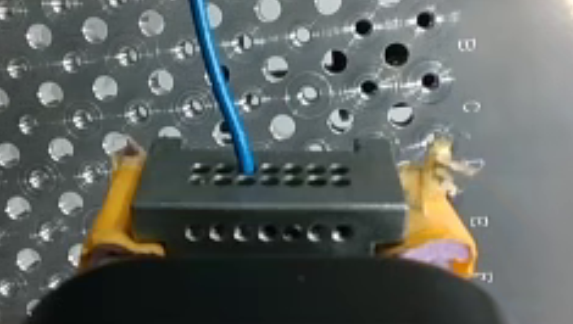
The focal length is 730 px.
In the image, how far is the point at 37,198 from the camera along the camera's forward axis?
0.268 m

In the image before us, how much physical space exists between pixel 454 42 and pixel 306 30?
0.050m

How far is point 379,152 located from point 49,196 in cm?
17.7

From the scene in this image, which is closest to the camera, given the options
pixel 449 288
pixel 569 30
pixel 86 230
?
pixel 449 288

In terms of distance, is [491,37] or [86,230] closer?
[491,37]

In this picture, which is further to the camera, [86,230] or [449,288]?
[86,230]

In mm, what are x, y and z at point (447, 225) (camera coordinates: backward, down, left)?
(-119, 10, -26)

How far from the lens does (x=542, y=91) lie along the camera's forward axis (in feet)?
0.804

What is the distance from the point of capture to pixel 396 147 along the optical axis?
0.253 m

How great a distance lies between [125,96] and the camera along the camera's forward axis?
257 mm

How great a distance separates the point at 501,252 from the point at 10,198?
0.178 metres

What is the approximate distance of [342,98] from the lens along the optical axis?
0.250m

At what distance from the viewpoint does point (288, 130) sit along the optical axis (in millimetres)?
255

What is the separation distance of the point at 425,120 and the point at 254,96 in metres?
0.059

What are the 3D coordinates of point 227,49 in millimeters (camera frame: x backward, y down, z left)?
(-251, -39, 20)

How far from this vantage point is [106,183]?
26.5 centimetres

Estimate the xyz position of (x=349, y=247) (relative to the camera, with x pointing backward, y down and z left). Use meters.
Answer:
(-0.113, 0.013, -0.010)

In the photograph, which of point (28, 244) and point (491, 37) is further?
point (28, 244)

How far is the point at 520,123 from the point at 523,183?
0.021m

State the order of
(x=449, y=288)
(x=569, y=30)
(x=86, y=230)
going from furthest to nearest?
(x=86, y=230)
(x=569, y=30)
(x=449, y=288)

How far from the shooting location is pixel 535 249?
0.257 meters

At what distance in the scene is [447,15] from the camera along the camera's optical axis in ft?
0.794

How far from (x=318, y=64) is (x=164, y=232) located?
0.478ft
